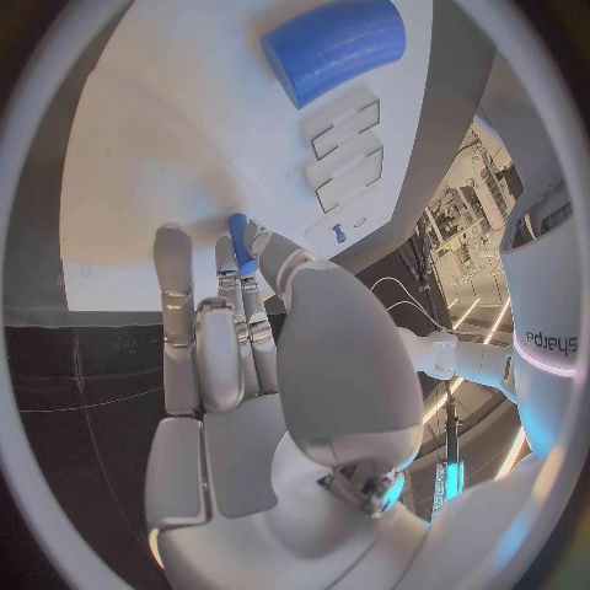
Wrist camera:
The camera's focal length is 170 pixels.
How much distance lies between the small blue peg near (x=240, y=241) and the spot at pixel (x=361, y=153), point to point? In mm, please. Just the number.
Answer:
113
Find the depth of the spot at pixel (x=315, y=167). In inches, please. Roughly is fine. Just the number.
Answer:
5
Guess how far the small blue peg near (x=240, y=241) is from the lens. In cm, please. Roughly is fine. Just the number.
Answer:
12
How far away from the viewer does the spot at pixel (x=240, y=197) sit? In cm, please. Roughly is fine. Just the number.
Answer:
12
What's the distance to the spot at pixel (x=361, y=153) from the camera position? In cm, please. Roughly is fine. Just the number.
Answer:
11
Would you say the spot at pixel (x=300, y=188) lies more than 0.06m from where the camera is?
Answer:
yes
